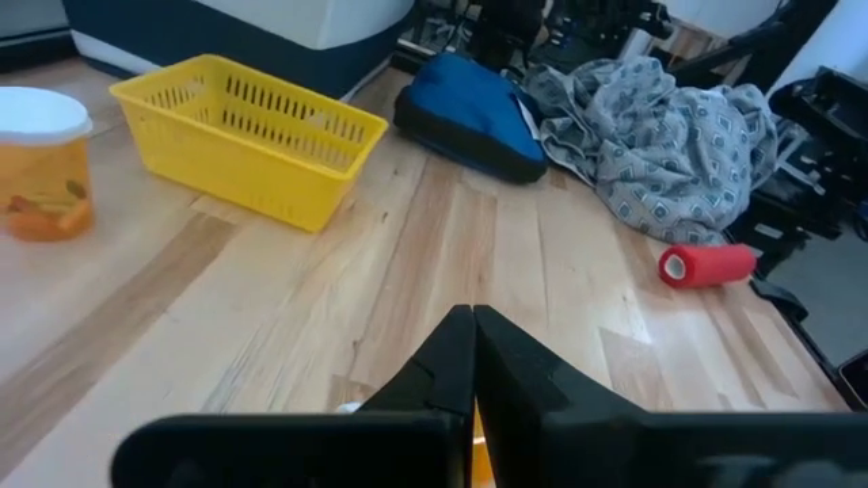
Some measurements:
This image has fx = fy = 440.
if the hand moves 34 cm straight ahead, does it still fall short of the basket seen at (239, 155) No
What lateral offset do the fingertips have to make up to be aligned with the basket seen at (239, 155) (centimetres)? 13.7 cm to the left
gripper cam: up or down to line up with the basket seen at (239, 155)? Up
